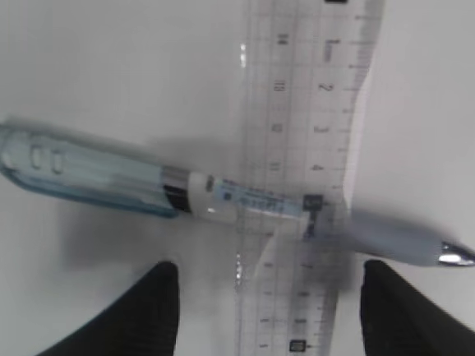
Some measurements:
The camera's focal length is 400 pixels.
left/right + up/down from the gripper axis to the blue pen @ <190, 189>
A) left 2.1 cm, then down 3.4 cm
B) left 2.1 cm, then up 3.4 cm
C) right 2.1 cm, then down 3.4 cm
D) right 2.1 cm, then up 3.4 cm
Answer: B) left 2.1 cm, then up 3.4 cm
left/right + up/down from the gripper axis to the ruler @ <304, 148>
A) right 0.8 cm, then down 4.4 cm
B) right 0.8 cm, then up 4.4 cm
Answer: B) right 0.8 cm, then up 4.4 cm
What's the camera's distance to the blue pen @ <190, 189>?
A) 22.3 cm
B) 101.6 cm
C) 47.6 cm
D) 10.5 cm
Answer: D) 10.5 cm
